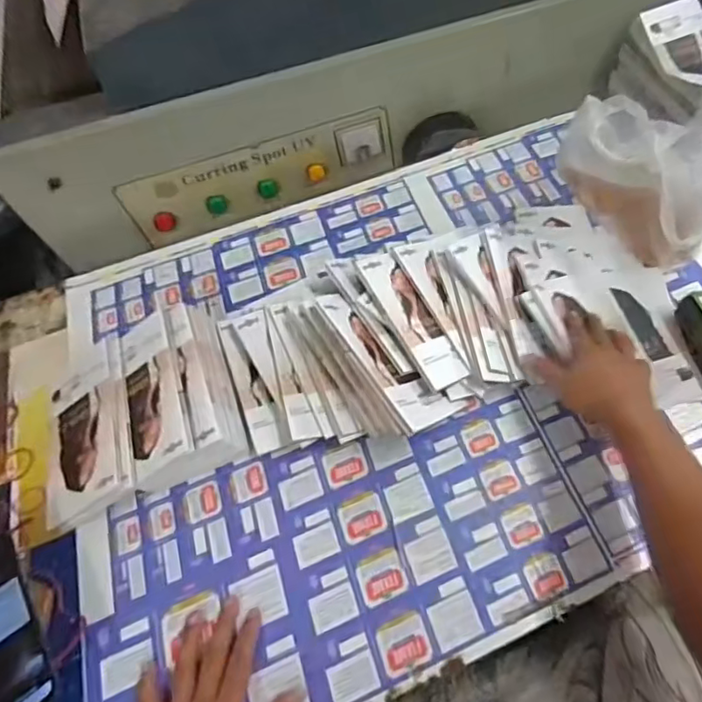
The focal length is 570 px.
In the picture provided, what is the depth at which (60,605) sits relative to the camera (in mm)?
633

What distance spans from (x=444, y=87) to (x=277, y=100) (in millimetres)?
238

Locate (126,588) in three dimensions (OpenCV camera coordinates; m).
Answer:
(-0.208, 0.221, 0.633)

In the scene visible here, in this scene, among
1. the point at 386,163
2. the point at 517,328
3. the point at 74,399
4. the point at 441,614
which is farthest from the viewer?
the point at 386,163

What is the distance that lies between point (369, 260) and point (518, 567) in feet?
1.180

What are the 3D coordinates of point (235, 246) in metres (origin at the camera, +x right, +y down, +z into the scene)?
(-0.154, -0.151, 0.817)

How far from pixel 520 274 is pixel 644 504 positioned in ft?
0.978

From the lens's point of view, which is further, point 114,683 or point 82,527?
point 82,527

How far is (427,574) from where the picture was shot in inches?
22.78

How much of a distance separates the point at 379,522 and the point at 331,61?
0.586 meters

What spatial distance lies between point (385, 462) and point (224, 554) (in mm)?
178

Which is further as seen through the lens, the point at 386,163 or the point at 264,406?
the point at 386,163

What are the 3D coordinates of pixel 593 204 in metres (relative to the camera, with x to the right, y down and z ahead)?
(0.341, -0.207, 0.739)

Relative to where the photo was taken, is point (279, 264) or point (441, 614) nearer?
point (441, 614)

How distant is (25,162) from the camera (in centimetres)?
73.2

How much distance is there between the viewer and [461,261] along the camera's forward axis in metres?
0.658

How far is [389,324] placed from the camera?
639 mm

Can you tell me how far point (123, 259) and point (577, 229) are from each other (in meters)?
0.642

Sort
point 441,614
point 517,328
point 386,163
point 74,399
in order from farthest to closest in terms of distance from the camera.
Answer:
point 386,163 > point 74,399 > point 517,328 > point 441,614

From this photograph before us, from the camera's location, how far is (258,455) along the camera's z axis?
656 millimetres

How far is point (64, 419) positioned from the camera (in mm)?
709

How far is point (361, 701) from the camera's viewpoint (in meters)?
0.549

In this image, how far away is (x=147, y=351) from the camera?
69.7cm
